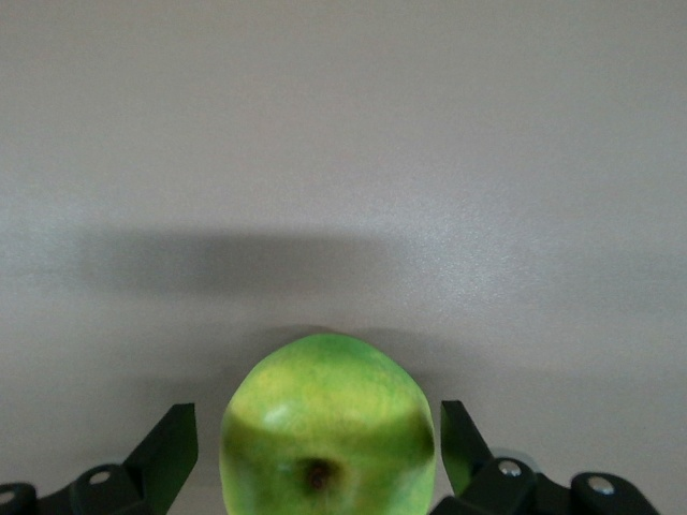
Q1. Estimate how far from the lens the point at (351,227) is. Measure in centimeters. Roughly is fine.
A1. 20

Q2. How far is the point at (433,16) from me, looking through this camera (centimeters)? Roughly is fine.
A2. 20

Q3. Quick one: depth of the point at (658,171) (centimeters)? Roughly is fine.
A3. 20

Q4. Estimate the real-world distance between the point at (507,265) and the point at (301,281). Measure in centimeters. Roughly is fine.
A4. 10

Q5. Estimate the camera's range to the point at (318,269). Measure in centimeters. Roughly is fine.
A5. 20

